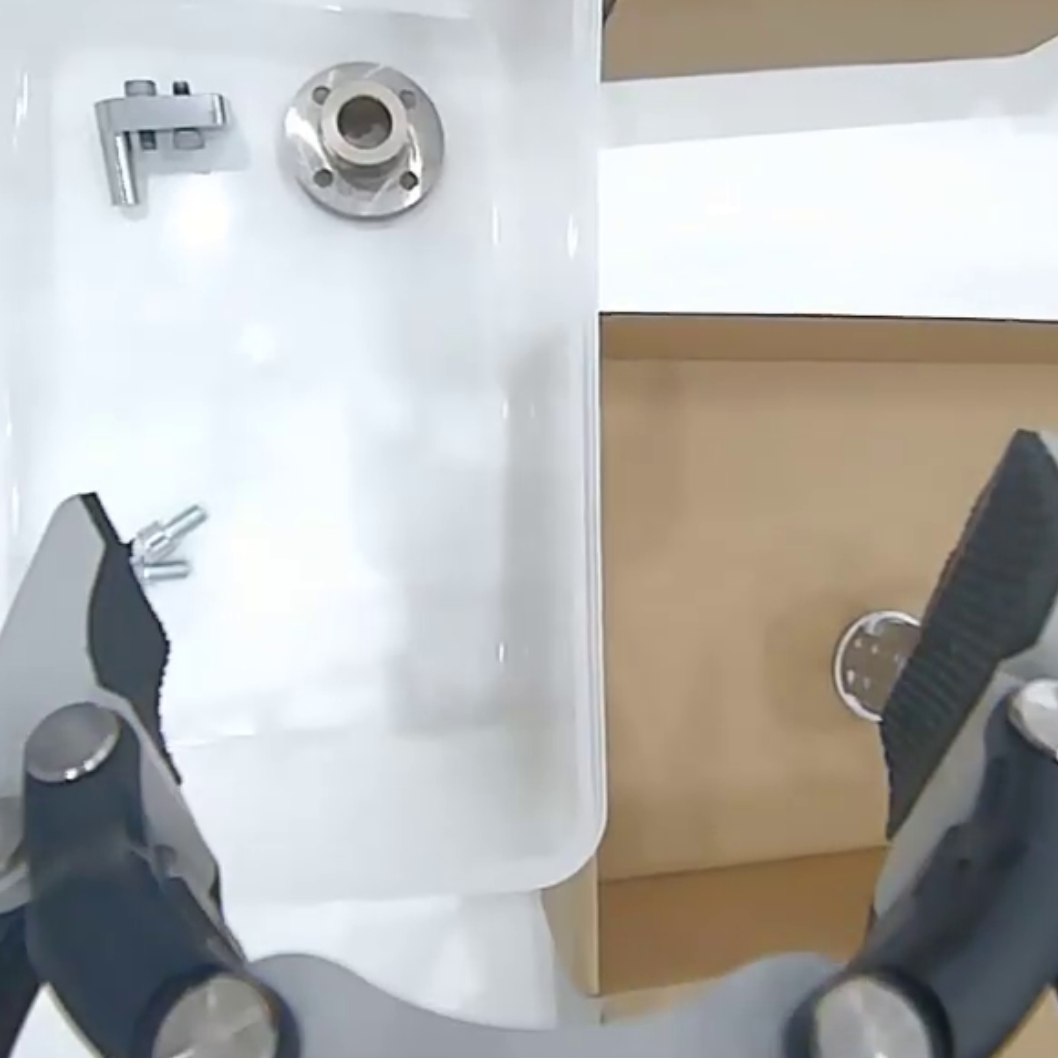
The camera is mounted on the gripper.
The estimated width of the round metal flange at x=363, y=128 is 58 millimeters.
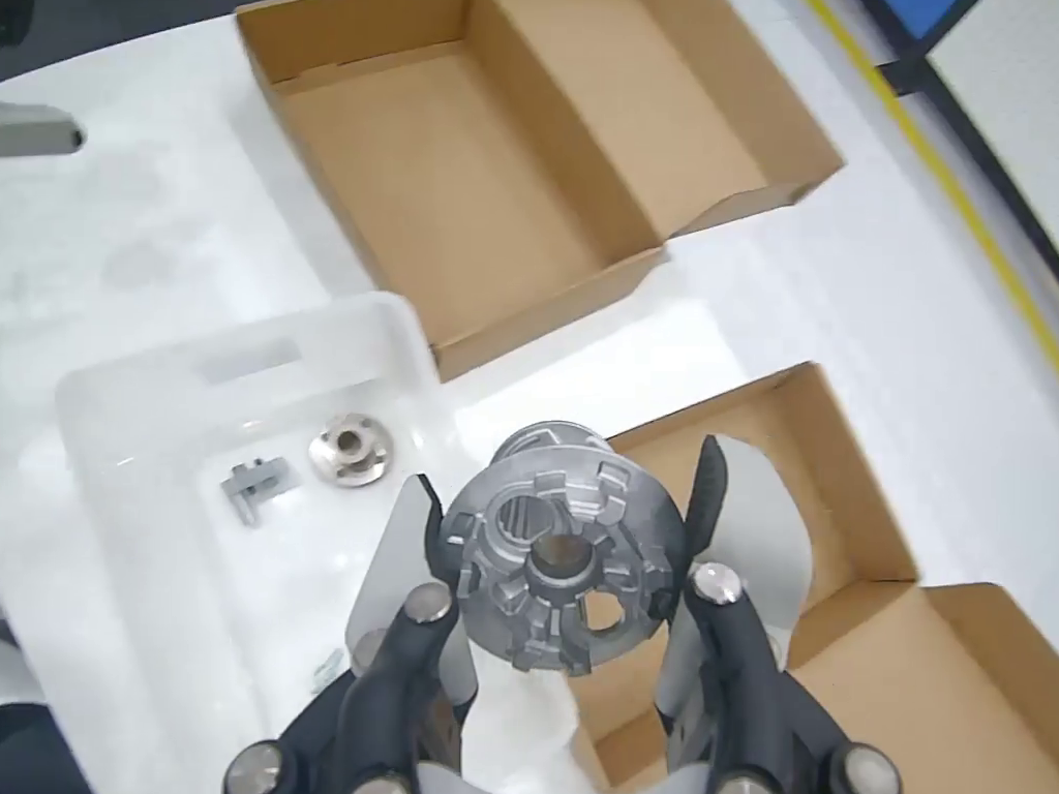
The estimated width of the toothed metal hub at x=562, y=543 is 53 millimeters.
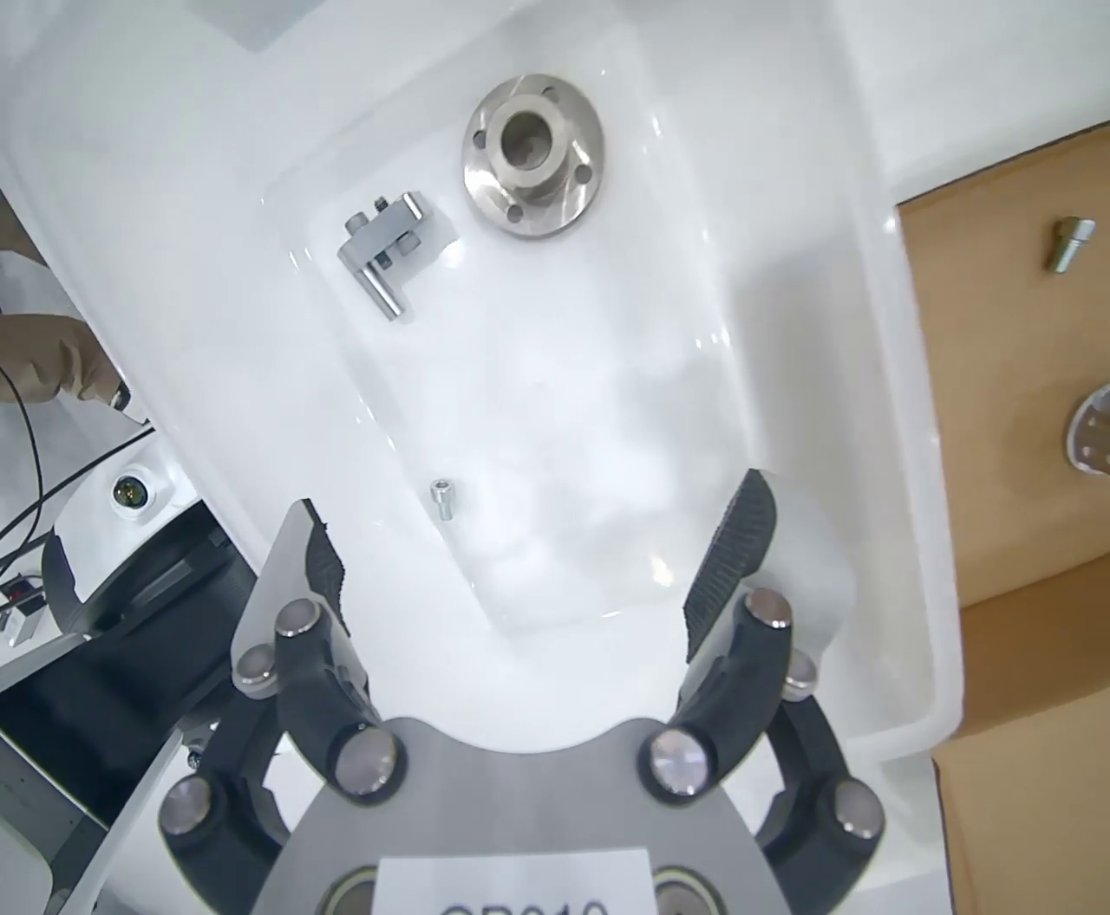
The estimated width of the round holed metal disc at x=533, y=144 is 60 millimeters.
